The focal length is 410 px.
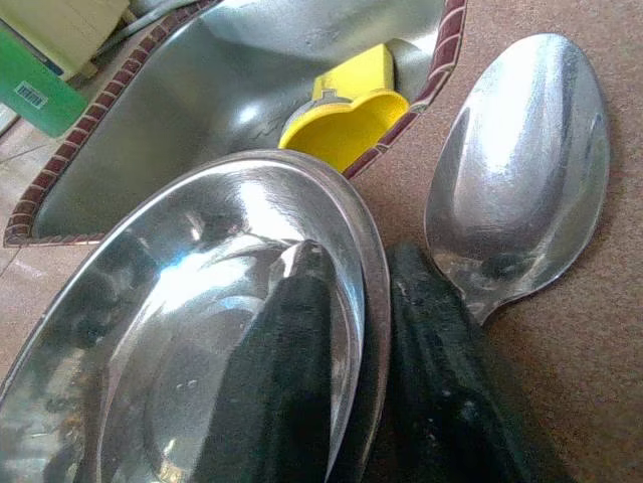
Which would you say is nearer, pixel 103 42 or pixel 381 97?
pixel 381 97

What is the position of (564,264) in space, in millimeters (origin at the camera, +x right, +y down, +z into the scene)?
(55, 6, 91)

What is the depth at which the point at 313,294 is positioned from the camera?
7.7 centimetres

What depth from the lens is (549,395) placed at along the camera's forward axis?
8.0cm

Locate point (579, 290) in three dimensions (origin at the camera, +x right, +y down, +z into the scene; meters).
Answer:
(0.056, 0.012, 0.087)

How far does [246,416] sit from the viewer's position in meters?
0.058

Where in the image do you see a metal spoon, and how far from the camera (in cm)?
(522,162), 10.6 cm

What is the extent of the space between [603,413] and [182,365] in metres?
0.140

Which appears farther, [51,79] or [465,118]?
[51,79]

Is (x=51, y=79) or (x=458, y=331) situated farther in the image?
(x=51, y=79)

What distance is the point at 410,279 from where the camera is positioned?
0.270ft

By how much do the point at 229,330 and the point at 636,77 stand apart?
0.151 m

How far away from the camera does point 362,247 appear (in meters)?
0.092

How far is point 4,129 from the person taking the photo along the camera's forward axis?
0.672 metres

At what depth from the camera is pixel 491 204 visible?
10.7 cm

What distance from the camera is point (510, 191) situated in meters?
0.106

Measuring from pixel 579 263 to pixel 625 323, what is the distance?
15 millimetres
